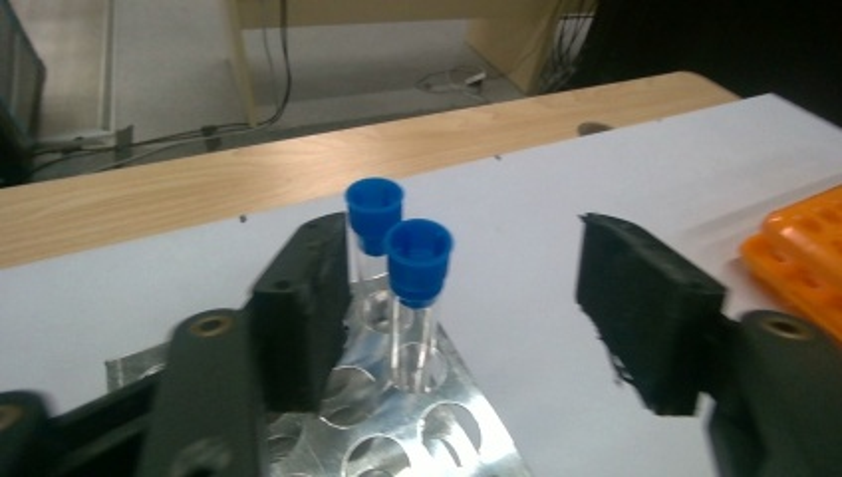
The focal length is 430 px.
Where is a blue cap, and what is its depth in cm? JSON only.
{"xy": [420, 241], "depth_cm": 10.8}
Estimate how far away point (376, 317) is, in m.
0.149
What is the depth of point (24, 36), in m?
1.382
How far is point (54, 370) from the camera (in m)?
0.196
